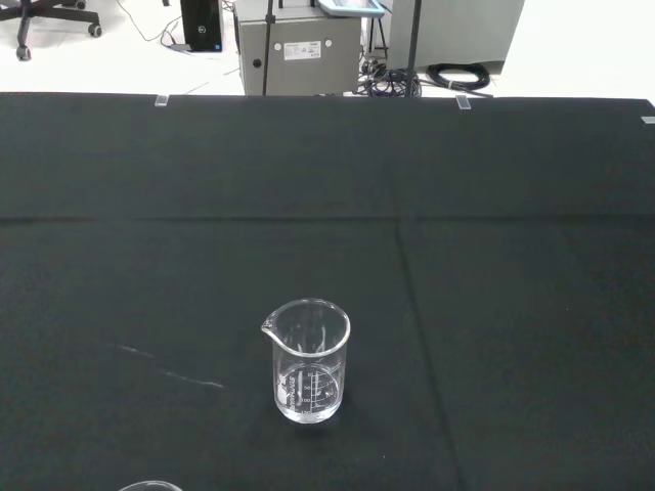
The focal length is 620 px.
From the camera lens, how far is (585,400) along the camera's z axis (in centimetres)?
60.3

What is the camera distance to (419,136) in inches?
38.29

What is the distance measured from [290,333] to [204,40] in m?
2.435

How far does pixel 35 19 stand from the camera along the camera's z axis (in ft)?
9.626

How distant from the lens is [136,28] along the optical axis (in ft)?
9.579

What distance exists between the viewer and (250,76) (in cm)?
210.2

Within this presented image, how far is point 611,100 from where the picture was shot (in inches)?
43.13

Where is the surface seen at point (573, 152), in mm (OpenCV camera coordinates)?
(368, -142, 954)

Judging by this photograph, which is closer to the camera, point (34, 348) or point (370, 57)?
point (34, 348)

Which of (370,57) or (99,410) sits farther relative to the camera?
(370,57)

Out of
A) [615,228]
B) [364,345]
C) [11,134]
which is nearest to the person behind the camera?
[364,345]

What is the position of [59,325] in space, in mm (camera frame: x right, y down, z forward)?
(-276, 81, 644)

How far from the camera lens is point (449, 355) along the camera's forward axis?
63.7cm

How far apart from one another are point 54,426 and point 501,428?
1.311ft

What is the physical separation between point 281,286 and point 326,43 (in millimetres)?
1568

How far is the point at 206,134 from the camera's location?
0.949m

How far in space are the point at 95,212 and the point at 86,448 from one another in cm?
34.1

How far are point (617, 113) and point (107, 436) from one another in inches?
36.71

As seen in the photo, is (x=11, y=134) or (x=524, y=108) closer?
(x=11, y=134)

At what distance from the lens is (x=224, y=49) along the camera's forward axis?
2.781 metres

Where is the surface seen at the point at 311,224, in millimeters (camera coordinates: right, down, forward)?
(-24, -28, 792)

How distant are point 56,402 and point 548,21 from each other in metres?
2.075

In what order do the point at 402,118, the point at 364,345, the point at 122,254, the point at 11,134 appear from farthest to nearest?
1. the point at 402,118
2. the point at 11,134
3. the point at 122,254
4. the point at 364,345
